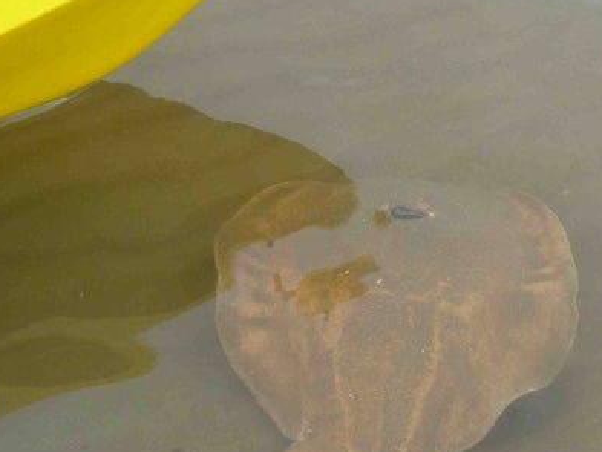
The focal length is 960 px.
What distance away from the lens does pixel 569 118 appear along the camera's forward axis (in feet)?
11.1

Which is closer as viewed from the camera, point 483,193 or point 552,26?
point 483,193

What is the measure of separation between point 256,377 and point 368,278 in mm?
406

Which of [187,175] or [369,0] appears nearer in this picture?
[187,175]

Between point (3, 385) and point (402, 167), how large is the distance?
4.70 feet

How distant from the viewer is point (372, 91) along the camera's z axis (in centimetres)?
364

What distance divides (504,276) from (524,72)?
1.28 meters

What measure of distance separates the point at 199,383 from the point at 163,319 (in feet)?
0.96

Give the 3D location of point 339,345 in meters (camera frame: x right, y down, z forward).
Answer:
(0.10, 0.31, 2.52)

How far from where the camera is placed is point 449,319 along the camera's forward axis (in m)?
2.52

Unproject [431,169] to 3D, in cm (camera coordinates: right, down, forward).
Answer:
(45, -20, 329)

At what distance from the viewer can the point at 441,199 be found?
281 centimetres

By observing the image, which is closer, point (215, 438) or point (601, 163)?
point (215, 438)

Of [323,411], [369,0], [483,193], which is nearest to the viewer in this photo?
[323,411]

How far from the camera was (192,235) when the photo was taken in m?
3.21

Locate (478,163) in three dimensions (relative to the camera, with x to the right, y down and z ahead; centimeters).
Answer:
(62, -22, 328)

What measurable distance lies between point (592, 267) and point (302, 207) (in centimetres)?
91

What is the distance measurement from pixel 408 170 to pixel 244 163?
588mm

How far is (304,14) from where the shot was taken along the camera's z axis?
4073 millimetres

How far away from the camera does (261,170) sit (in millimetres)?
3405

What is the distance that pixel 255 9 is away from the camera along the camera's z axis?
13.6 ft

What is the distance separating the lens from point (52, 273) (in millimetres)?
3149

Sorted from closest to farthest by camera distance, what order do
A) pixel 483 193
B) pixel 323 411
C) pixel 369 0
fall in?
pixel 323 411
pixel 483 193
pixel 369 0
